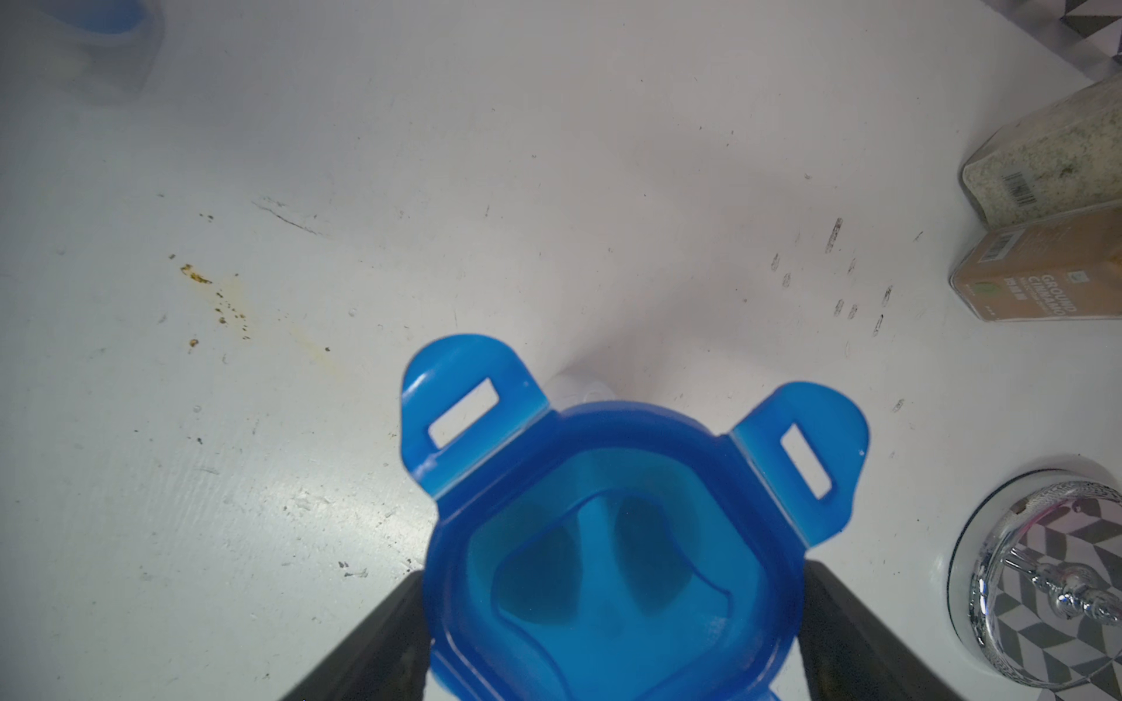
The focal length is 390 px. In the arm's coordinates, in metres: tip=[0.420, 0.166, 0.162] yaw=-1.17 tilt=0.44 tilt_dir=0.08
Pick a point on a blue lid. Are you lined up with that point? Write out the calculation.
Blue lid: at (608, 546)
Spot straight below the gripper: (595, 590)
Offset right in the image ≈ 0.002 m
Offset up in the image ≈ 0.013 m
Image right, in the arm's axes = (cos(yaw), sin(yaw)) = (cos(-1.17), sin(-1.17)) = (0.390, -0.921)
Image up, in the arm's axes = (-sin(yaw), cos(yaw)) = (0.921, 0.390)
Move = offset right · image right + offset up · image up = 0.002 · (0.390, -0.921) + 0.013 · (0.921, 0.390) = (0.013, 0.003) m
Target = tip + move = (0.420, 0.166) + (0.013, 0.003) = (0.433, 0.169) m
Distance to move = √(0.013² + 0.003²) = 0.013 m
Lined up (within 0.02 m)? 0.013 < 0.02, so yes
